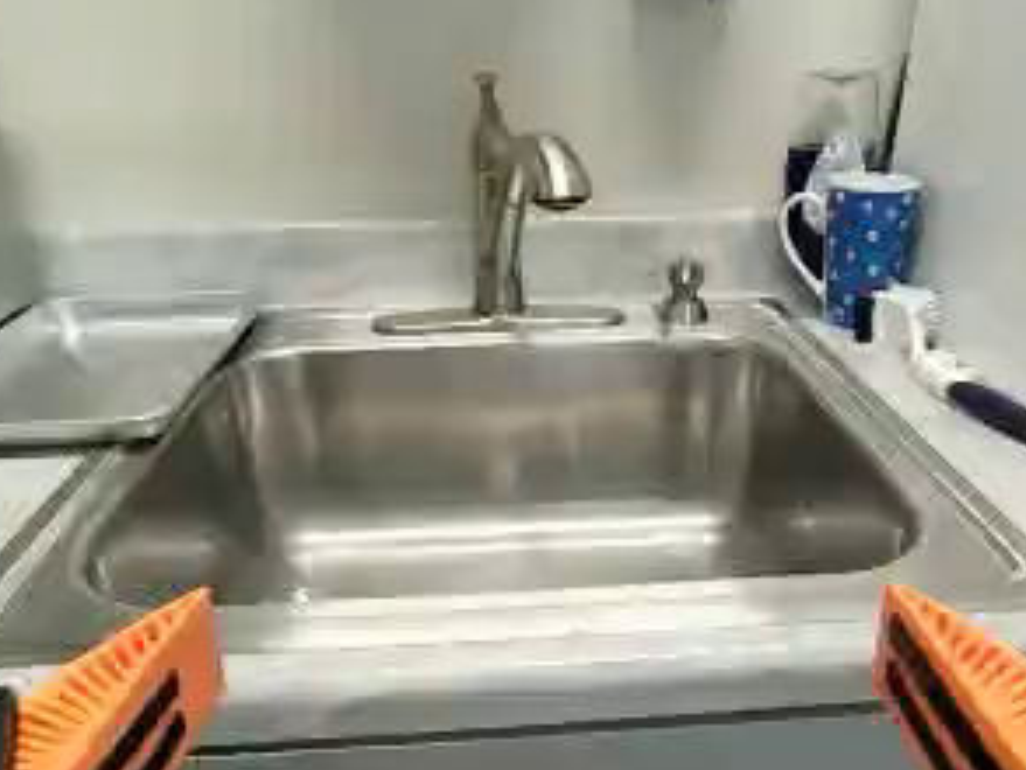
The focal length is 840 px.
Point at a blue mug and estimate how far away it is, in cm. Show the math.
Location: (870, 215)
Opposite edges: (823, 175), (895, 283)
Apparent span = √((895 - 823)² + (283 - 175)²) = 130 px
Real span ≈ 12.7 cm
Distance from the camera = focal length · real span / apparent span = 840 · 12.7 / 130 = 82.1 cm
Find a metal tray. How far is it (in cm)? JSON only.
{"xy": [82, 372], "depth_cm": 76.3}
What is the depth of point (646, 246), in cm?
94.1
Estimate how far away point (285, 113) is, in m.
0.878
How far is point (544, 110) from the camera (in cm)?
89.6
